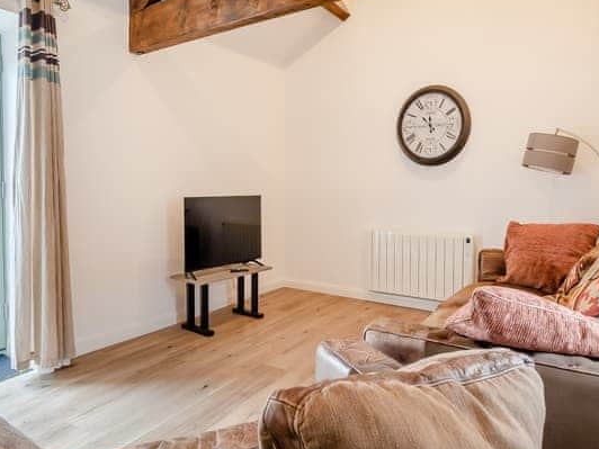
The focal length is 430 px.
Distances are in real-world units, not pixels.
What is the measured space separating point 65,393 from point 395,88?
367 centimetres

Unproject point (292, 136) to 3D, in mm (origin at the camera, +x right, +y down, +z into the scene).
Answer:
(-93, -1012, 4879)

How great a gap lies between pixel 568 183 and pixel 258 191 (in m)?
2.77

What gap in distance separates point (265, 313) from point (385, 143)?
202 centimetres

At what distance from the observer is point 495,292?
1.49 meters

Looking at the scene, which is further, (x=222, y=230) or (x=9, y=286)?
(x=222, y=230)

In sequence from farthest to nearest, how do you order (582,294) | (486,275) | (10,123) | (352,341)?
(486,275)
(10,123)
(582,294)
(352,341)

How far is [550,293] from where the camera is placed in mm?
2933

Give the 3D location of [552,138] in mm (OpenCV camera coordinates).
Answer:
(1838, -640, 3264)

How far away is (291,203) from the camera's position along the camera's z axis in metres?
4.99

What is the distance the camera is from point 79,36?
282 centimetres

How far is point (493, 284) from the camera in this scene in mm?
3145

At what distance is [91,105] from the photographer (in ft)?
9.66

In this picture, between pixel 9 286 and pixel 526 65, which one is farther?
pixel 526 65

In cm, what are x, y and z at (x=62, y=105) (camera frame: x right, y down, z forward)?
(-159, -80, 274)

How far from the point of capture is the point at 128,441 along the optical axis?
2.13 metres

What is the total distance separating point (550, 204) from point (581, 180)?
0.28m

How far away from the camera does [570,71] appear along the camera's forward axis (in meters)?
3.52

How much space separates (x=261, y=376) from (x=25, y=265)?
1.61m

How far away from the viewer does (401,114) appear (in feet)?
13.7

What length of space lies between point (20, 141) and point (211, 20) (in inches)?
54.4

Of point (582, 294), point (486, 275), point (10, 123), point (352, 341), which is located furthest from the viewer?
point (486, 275)

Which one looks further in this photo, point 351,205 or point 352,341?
point 351,205
